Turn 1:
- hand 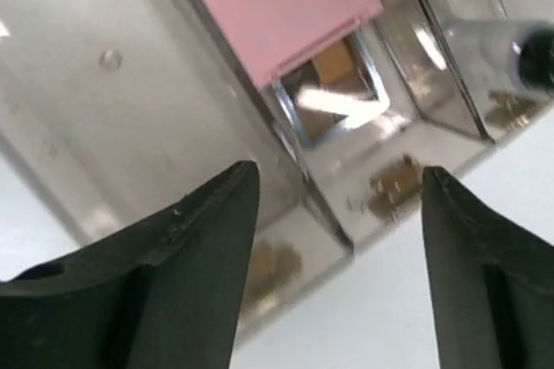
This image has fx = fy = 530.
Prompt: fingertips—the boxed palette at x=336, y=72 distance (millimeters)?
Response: 123

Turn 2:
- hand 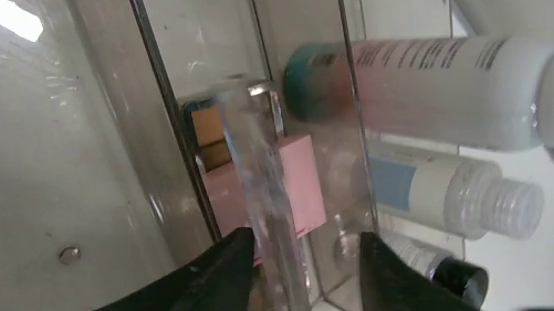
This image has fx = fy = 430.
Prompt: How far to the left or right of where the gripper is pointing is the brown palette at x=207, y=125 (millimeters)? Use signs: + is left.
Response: 45

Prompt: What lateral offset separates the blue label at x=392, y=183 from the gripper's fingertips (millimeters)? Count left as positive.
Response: -42

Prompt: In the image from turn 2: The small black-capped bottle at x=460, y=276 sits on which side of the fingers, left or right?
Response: right

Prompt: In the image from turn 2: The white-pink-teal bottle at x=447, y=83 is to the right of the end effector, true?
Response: yes

